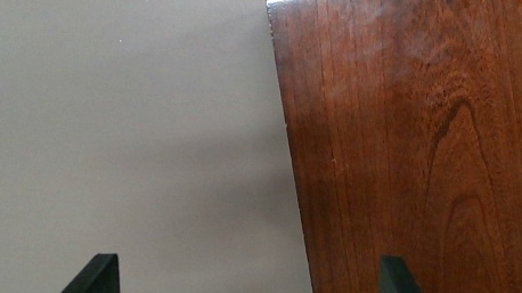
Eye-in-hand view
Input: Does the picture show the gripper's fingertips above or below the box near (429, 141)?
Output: below
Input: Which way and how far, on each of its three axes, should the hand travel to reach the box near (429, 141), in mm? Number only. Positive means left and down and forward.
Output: -144, -5, 228
